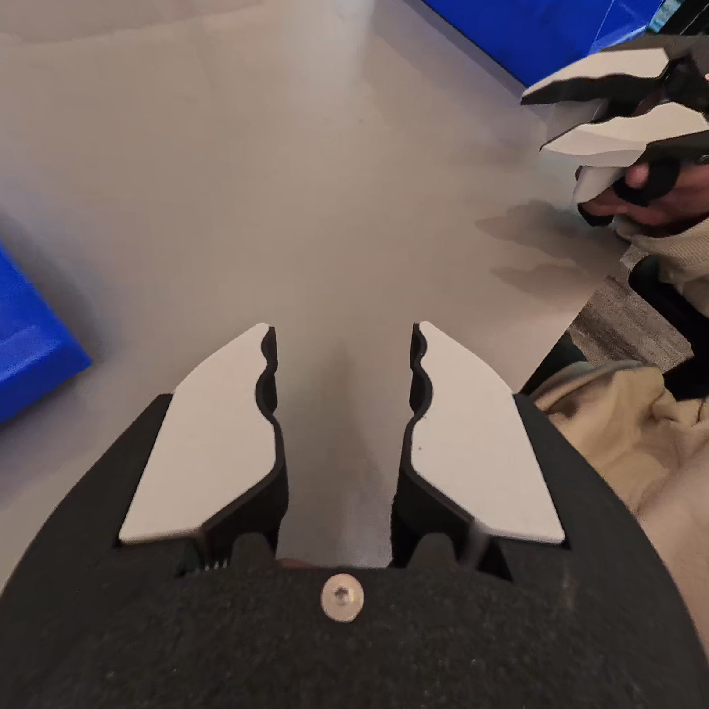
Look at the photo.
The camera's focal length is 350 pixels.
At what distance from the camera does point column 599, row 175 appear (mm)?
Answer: 244
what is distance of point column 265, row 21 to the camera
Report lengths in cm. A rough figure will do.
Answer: 34
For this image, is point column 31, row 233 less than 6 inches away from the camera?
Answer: no
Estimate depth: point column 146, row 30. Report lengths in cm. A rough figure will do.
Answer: 29
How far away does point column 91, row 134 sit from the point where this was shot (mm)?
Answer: 236
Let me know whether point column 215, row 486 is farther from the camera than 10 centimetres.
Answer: no
